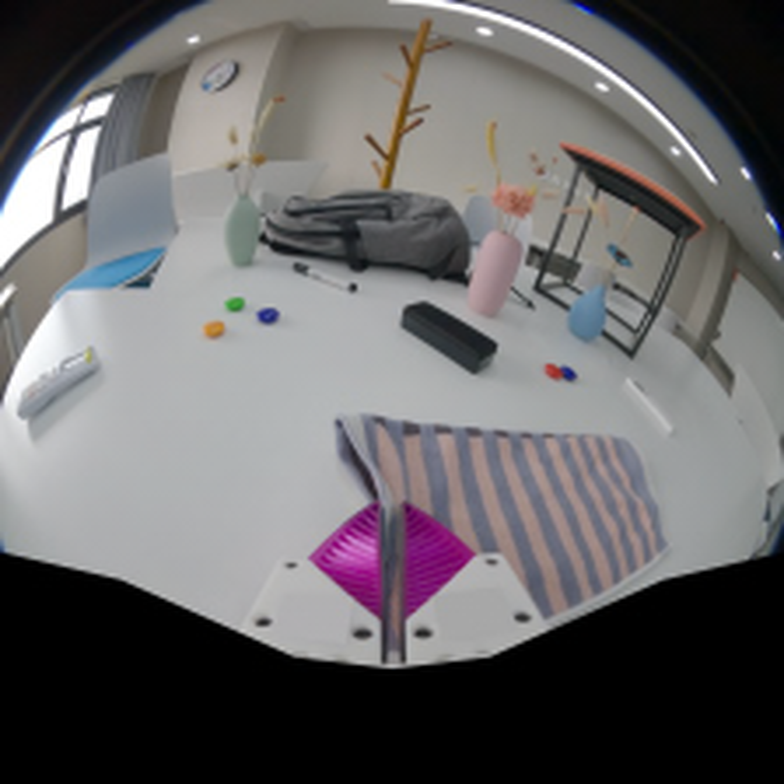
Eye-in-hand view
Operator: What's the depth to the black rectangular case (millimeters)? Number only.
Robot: 375
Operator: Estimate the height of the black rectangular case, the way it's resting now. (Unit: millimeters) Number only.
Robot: 33
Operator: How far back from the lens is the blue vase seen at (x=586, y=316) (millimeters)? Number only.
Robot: 540
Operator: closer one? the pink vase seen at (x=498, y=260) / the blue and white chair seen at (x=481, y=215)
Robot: pink vase
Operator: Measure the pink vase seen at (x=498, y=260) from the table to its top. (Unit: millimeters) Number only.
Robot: 136
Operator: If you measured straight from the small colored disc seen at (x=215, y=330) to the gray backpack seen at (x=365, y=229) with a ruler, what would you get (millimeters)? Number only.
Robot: 358
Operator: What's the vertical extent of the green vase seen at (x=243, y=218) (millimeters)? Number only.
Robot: 130
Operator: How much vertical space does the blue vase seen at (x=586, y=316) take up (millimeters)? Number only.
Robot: 110
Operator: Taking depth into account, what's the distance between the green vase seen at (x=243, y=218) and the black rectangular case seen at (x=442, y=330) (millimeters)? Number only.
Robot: 421
